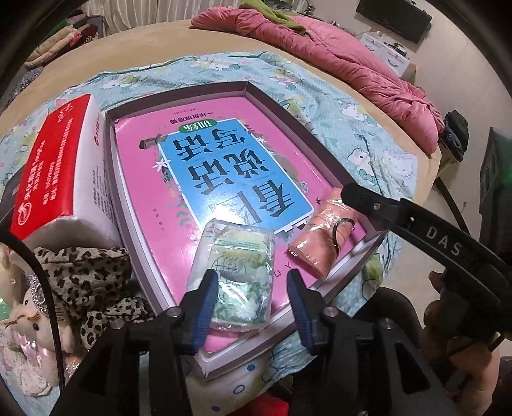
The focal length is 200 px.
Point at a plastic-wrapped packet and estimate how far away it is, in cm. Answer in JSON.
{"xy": [239, 252], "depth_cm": 13.7}
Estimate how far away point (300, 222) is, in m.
0.192
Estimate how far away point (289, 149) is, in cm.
23.9
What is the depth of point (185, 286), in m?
0.140
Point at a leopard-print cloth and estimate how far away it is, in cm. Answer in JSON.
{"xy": [89, 279], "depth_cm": 8.4}
